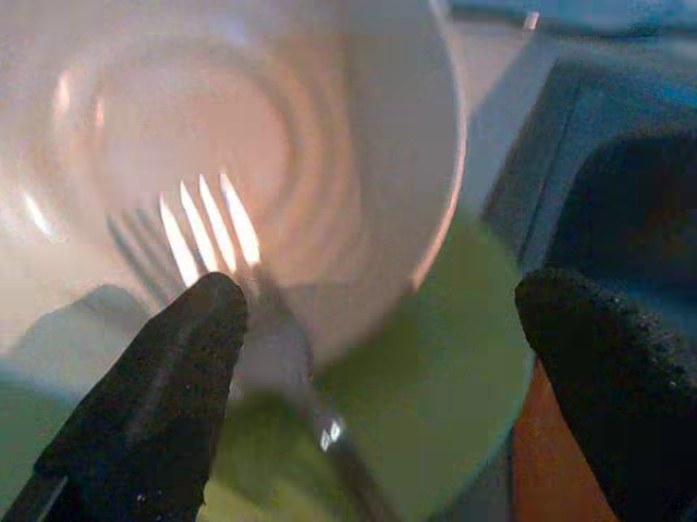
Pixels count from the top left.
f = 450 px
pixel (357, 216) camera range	142 millimeters
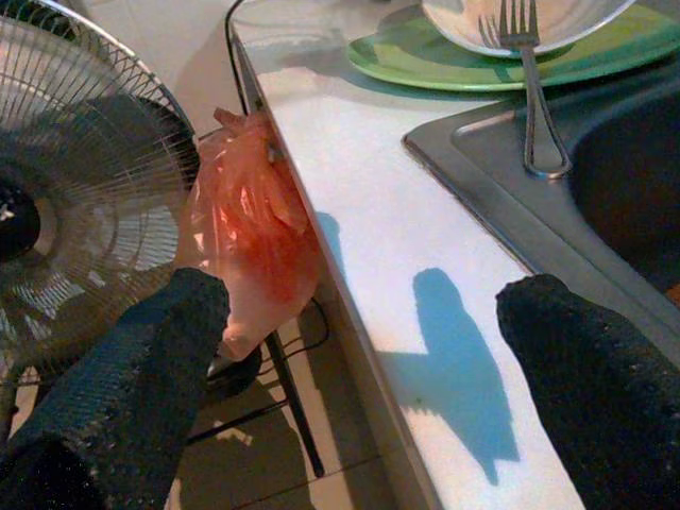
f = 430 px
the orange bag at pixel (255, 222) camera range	487 millimeters
